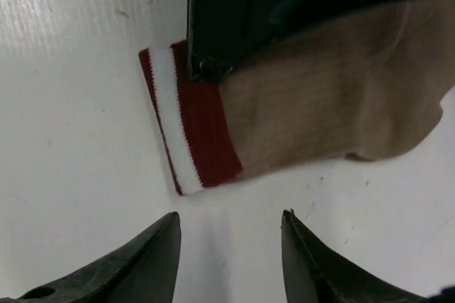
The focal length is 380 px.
Moving from the tan sock at (355, 86) to the striped cuff, does the horizontal pixel coordinate increase?
Answer:
No
If a horizontal line sweeps up the photo from its bottom edge, which would it touch first, the striped cuff or the tan sock at (355, 86)?
Answer:
The striped cuff
If you push the tan sock at (355, 86) sideways from its left side, as seen from the camera, does it move toward the gripper or away from the gripper?
Answer:
Away from the gripper
